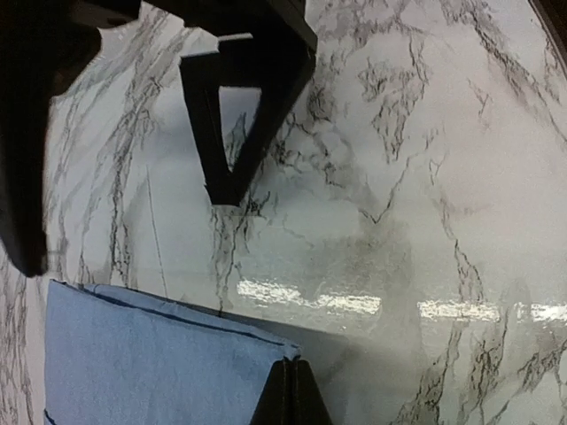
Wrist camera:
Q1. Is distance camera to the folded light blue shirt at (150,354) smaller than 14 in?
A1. yes

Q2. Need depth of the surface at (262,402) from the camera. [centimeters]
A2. The surface at (262,402) sits about 6.7 cm away.

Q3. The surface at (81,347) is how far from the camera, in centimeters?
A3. Somewhere near 16.4 cm.

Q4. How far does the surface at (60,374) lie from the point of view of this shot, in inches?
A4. 6.7 in from the camera.

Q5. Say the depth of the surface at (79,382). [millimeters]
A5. Roughly 163 mm.

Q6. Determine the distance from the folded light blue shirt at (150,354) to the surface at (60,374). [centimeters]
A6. The distance is about 12.2 cm.

